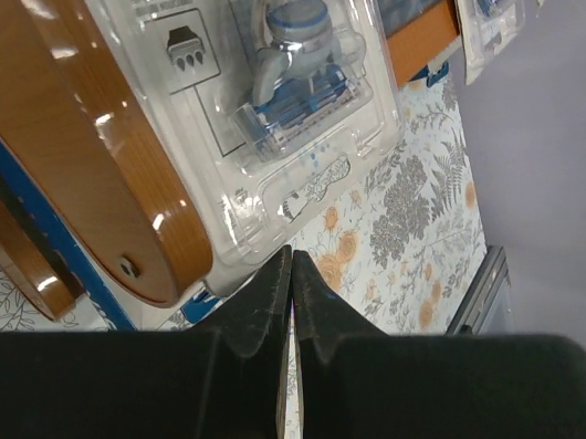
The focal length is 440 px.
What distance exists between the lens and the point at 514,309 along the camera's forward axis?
83.8 cm

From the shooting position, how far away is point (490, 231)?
0.770m

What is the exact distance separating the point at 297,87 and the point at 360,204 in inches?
13.15

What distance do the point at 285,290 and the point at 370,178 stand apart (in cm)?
36.2

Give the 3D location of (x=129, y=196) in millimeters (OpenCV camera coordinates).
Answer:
(-29, -4, 77)

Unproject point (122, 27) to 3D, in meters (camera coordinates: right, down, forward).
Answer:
(-0.031, -0.035, 0.077)

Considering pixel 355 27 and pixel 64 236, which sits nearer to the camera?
pixel 355 27

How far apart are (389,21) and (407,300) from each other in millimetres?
405

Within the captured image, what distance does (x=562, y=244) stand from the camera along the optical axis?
2.305 ft

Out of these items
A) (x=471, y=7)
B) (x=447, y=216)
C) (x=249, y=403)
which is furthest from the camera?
(x=447, y=216)

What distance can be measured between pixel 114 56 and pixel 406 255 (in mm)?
478

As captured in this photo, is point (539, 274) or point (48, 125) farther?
point (539, 274)

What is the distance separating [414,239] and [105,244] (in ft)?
1.546

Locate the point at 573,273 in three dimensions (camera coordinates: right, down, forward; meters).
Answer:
(0.470, 0.091, 0.720)

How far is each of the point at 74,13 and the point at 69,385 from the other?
0.060 m

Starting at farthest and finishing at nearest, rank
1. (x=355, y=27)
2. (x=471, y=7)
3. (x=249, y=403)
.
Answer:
1. (x=471, y=7)
2. (x=355, y=27)
3. (x=249, y=403)

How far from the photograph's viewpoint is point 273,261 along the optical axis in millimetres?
127

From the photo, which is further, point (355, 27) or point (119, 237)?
point (355, 27)

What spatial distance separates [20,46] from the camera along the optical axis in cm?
7.0

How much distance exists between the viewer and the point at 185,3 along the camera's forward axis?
88 millimetres

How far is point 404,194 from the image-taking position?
1.659 ft

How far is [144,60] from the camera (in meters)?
0.081

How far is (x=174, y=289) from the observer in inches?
3.50
